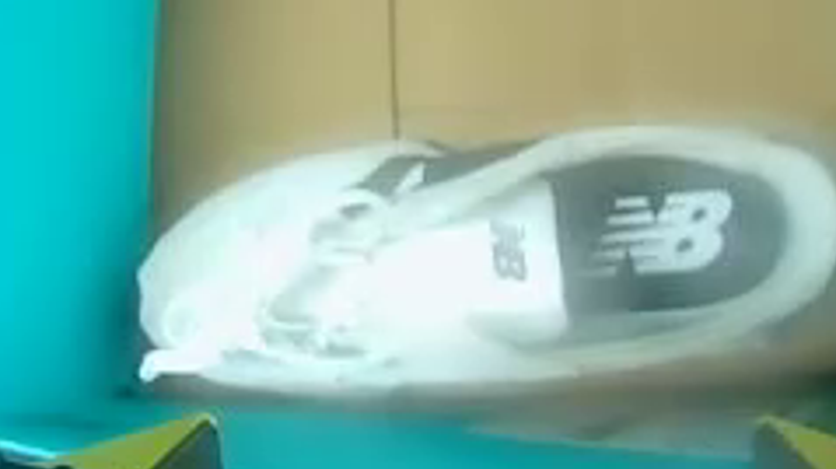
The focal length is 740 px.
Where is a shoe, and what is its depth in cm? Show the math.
Position in the image: (575, 257)
Opposite edges: (483, 152), (499, 382)
Size in the image = sqrt((499 - 483)^2 + (382 - 152)^2) = 231 px
Actual size: about 7.7 cm
Depth = focal length * actual size / size in the image = 740 * 7.7 / 231 = 24.7 cm
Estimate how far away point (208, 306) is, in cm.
26.5
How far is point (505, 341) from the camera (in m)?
0.234
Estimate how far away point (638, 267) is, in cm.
23.1
